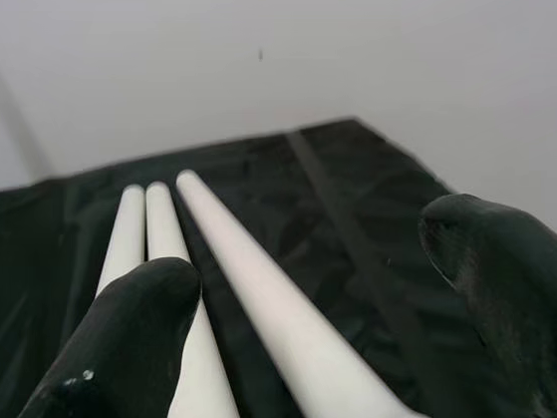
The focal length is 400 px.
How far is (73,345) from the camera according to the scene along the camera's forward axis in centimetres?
6.3

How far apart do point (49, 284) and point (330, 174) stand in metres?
0.266

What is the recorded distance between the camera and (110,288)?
0.252 feet

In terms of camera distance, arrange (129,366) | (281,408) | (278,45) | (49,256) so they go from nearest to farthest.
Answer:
(129,366), (281,408), (49,256), (278,45)

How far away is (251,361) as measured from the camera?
0.201 metres

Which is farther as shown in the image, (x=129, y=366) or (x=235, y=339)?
(x=235, y=339)

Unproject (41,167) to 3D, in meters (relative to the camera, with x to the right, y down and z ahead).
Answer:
(-0.340, -0.060, 0.573)

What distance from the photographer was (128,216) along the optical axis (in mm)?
361

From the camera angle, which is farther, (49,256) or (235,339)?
(49,256)

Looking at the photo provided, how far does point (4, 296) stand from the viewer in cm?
30.4

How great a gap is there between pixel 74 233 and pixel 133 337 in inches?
14.64

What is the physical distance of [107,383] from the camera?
0.060 metres

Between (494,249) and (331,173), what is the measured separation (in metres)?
0.331

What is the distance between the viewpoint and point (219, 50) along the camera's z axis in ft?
1.757

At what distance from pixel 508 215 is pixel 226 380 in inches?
6.13

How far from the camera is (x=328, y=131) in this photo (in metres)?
0.528

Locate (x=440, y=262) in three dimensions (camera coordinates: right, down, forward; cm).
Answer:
(3.8, 1.3, 9.5)

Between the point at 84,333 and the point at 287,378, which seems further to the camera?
the point at 287,378

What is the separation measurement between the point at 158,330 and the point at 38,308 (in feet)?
0.889

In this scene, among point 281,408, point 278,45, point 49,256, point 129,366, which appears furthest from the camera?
point 278,45

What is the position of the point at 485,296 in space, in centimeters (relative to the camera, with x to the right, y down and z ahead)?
(3.9, 1.7, 7.5)

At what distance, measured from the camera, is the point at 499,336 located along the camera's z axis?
0.237 ft
